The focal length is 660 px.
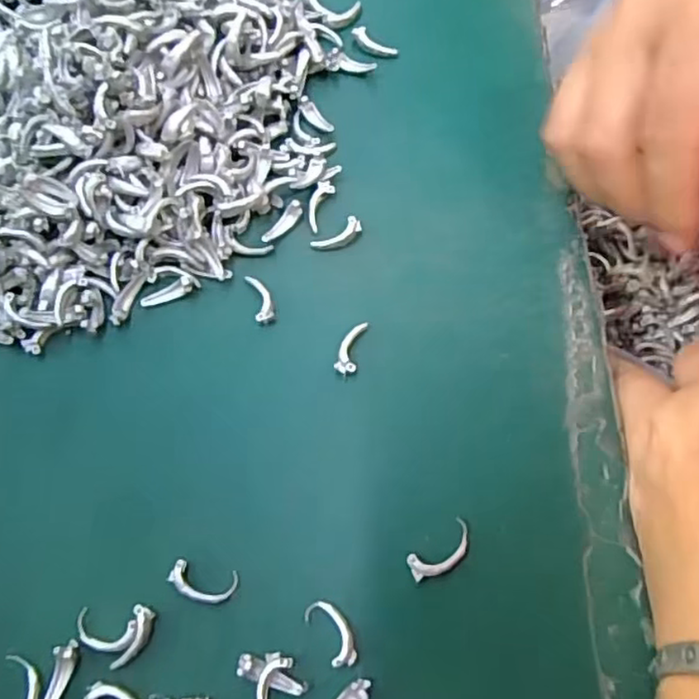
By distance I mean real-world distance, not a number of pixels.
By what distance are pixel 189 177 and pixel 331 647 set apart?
16.8cm

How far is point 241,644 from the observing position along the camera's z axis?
0.661ft

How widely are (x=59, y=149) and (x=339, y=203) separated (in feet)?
0.335

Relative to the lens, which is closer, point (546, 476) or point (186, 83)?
point (546, 476)

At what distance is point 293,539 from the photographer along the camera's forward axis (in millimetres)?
213

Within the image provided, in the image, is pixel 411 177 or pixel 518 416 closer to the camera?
pixel 518 416

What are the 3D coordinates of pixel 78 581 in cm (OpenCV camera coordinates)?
(-8.7, 7.4, 21.2)

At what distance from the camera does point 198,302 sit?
0.243 meters

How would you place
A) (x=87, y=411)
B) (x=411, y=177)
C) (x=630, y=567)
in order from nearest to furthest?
(x=630, y=567) → (x=87, y=411) → (x=411, y=177)

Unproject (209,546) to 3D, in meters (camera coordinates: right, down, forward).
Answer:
(-0.045, 0.064, 0.214)

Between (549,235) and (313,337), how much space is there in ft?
0.313

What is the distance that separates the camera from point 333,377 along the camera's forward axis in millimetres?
231

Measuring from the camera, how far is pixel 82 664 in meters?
0.203

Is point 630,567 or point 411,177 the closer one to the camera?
point 630,567

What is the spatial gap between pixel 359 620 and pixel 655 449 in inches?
4.12

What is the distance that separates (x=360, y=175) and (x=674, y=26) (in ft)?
0.373

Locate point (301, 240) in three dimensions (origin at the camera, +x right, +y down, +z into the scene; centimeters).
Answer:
(-1.8, -4.1, 24.9)

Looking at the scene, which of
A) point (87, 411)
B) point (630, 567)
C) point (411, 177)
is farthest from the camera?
point (411, 177)

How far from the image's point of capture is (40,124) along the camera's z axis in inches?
9.27

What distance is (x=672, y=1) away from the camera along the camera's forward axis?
0.190m

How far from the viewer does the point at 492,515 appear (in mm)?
211

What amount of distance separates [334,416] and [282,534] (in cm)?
4.2

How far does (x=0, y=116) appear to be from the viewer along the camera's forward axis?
0.846ft
